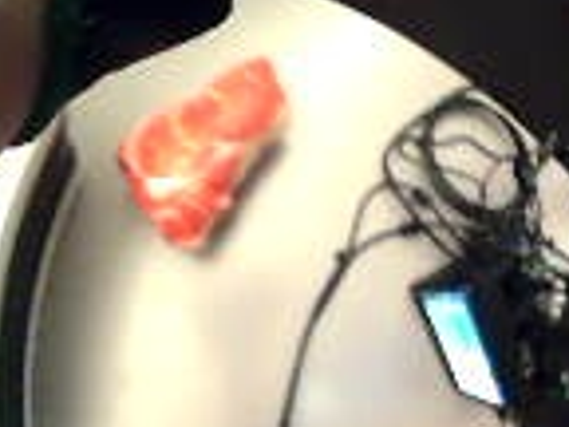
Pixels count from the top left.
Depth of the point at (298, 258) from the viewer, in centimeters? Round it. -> 27 cm
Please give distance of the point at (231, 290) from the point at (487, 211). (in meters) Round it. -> 0.27 m
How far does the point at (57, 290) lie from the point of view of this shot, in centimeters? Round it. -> 25 cm
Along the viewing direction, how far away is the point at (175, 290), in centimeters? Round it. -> 26 cm
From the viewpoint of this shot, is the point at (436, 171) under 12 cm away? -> No
